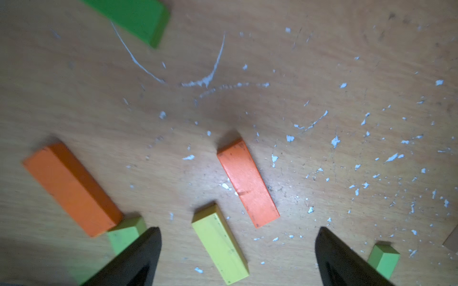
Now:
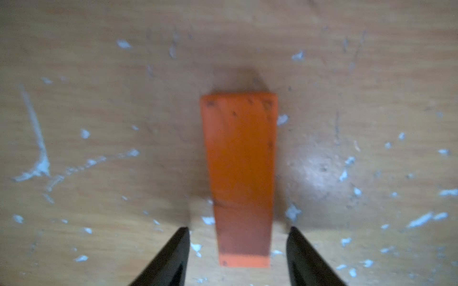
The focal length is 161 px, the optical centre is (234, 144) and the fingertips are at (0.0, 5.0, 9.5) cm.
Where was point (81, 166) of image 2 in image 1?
[231, 85]
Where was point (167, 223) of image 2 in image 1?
[263, 136]
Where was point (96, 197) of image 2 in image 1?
[229, 108]
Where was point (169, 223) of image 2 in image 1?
[264, 136]
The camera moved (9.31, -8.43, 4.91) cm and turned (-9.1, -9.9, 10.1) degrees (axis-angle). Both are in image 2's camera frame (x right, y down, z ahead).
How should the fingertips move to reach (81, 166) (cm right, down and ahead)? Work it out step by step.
In image 1: (231, 85)
Lens distortion: small
Without the rotation = (231, 85) rotated by (9.1, 9.9, -10.1) degrees = (246, 53)
Parallax in x = 246 - 81 = 165 px
Pixels from centre = 246 - 234 = 12 px
Depth = (focal length * move right - pixels from centre * move ahead) / parallax = (161 * 9.31 - 12 * 4.91) / 165 = (1498.91 - 58.92) / 165 = 1439.99 / 165 = 8.7 cm
Right of the camera = (x - centre x) * depth / focal length = (81 - 234) * 8.7 / 161 = -8.3 cm
Down from the camera = (y - centre y) * depth / focal length = (166 - 144) * 8.7 / 161 = 1.2 cm
Offset = (right, down, depth) - fingertips = (-8.3, 1.2, 8.7) - (0.0, 5.0, 9.5) = (-8.3, -3.8, -0.8) cm
Between the fingers? no
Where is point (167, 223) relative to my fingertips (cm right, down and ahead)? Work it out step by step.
In image 1: (263, 136)
Lens distortion: small
Without the rotation = (263, 136) rotated by (9.1, 9.9, -10.1) degrees = (290, 101)
Parallax in x = 290 - 167 = 123 px
Pixels from centre = 290 - 234 = 56 px
Depth = (focal length * move right - pixels from centre * move ahead) / parallax = (161 * 9.31 - 56 * 4.91) / 123 = (1498.91 - 274.96) / 123 = 1223.95 / 123 = 10.0 cm
Right of the camera: about -4.2 cm
Down from the camera: about 4.6 cm
Offset = (right, down, depth) - fingertips = (-4.2, 4.6, 10.0) - (0.0, 5.0, 9.5) = (-4.2, -0.4, 0.5) cm
Between the fingers? maybe
